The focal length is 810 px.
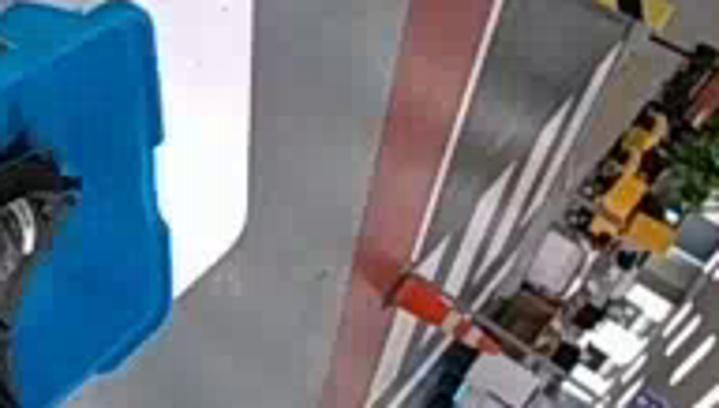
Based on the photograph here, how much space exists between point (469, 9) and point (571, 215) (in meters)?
6.19

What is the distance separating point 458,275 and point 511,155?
1.24 metres

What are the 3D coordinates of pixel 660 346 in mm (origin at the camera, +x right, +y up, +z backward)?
(3233, -1572, -9223)

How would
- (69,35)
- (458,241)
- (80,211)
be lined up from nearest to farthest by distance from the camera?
(69,35)
(80,211)
(458,241)

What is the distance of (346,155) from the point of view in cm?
326.0

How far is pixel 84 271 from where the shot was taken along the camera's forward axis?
25.25 inches

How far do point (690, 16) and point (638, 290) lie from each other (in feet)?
25.36

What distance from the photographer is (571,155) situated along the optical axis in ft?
25.20

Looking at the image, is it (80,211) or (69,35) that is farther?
(80,211)

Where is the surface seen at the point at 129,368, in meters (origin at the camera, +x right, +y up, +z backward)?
(-0.779, -0.558, -2.636)

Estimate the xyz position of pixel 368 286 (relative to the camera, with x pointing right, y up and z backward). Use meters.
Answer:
(0.039, -0.478, -4.675)

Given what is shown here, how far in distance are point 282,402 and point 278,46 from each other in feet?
8.96

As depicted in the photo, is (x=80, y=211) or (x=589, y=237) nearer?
(x=80, y=211)

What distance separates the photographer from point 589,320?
9.54 metres

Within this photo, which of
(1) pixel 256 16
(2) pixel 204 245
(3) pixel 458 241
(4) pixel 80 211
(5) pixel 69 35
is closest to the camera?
(5) pixel 69 35

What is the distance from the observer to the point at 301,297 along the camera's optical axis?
3768mm

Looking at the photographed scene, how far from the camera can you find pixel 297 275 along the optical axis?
11.655 feet

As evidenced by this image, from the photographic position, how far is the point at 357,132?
323.2 cm

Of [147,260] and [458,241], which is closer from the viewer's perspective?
[147,260]

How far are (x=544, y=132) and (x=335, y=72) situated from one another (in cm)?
379.4

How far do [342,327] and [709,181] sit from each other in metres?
6.14

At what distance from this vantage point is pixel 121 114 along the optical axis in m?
0.48

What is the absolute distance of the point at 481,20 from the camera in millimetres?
3702
